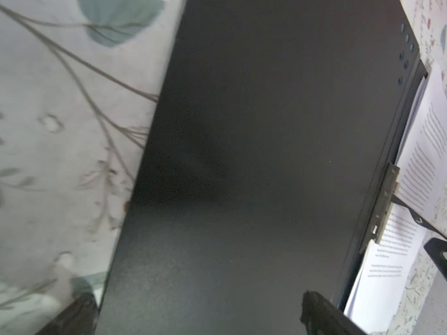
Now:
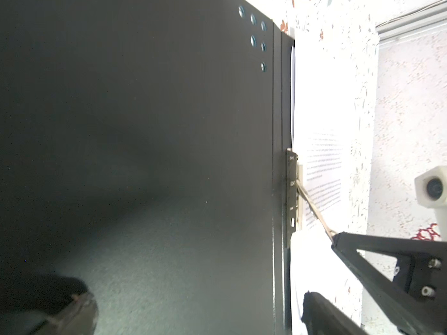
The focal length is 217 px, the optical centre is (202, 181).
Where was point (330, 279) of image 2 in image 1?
[392, 305]
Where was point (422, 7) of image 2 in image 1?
out of view
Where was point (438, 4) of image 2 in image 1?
out of view
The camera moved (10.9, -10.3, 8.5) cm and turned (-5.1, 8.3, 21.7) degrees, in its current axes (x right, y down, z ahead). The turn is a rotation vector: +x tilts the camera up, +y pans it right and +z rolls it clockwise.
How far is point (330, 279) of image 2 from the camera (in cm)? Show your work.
In image 1: (392, 305)
Lens distortion: small, but non-square pixels can throw off triangulation
Depth: about 33.2 cm
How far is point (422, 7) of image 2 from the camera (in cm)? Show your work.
In image 1: out of view, so can't triangulate
Depth: about 50.5 cm
